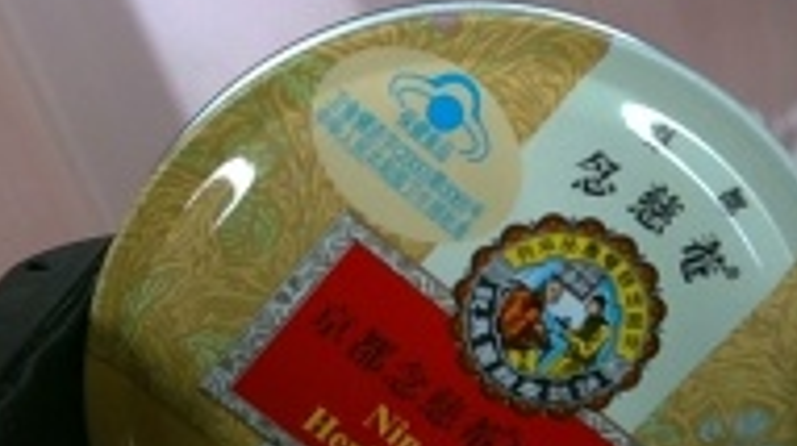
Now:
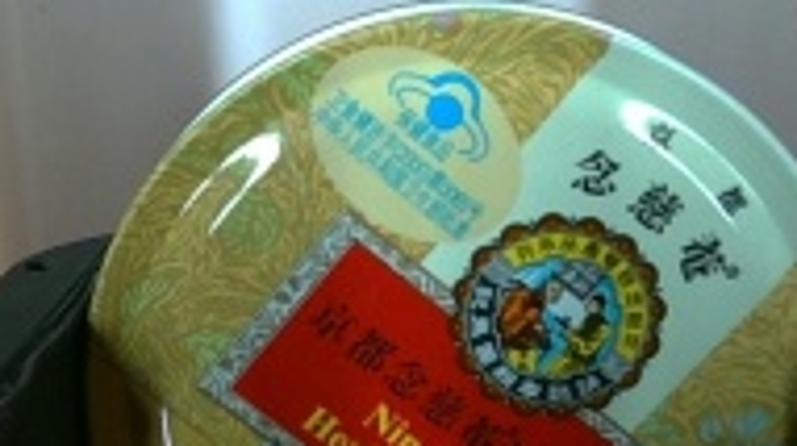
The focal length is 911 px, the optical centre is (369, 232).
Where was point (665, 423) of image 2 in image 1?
moved
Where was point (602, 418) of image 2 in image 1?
moved
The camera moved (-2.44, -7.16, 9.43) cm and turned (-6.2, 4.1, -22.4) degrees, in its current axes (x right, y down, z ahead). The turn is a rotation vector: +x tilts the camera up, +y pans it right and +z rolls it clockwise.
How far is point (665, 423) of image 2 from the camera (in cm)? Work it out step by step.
In image 1: it moved, so can't triangulate
Estimated depth ≈ 7.0 cm
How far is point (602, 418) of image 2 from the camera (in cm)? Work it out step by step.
In image 1: it moved, so can't triangulate
Estimated depth ≈ 7.0 cm
